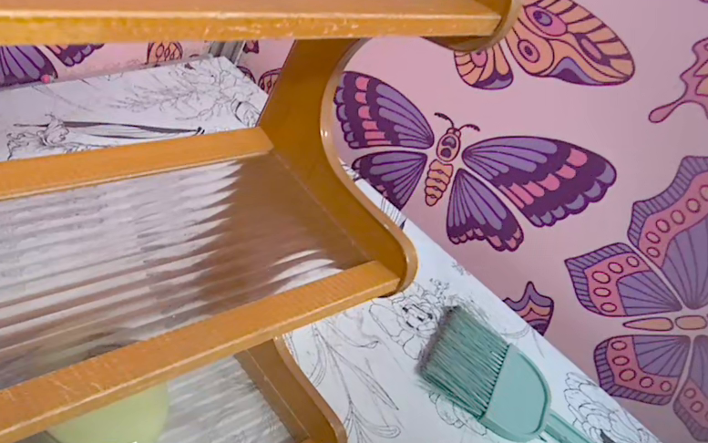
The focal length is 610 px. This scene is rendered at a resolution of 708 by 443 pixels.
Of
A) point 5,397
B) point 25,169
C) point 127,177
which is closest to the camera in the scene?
point 5,397

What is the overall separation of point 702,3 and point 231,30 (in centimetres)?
57.0

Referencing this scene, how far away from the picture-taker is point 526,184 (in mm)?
774

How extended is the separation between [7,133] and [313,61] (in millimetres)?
347

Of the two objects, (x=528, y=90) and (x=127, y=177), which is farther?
(x=528, y=90)

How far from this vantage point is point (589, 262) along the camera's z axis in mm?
759

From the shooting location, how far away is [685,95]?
692 mm

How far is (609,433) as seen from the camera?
67.4 centimetres

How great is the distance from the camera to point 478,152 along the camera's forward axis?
31.25 inches

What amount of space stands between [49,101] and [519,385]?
551 millimetres

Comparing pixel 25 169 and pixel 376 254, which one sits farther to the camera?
pixel 376 254

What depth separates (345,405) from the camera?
0.521 meters

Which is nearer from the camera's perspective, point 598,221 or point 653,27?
point 653,27

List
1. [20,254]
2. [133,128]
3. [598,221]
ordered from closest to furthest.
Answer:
[20,254] < [133,128] < [598,221]

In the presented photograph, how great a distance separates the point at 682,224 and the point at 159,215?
21.56 inches

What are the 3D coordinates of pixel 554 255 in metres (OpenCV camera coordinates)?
(0.200, 0.041, 0.774)

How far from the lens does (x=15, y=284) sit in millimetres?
250

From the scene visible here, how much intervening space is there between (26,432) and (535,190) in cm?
65.1

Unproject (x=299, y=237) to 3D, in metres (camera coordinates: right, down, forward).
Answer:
(-0.036, 0.010, 0.388)

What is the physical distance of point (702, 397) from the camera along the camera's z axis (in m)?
0.734

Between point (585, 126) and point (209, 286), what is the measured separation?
520 mm

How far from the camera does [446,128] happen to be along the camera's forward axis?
806 mm

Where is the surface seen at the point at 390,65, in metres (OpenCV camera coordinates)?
(0.030, -0.174, 0.827)
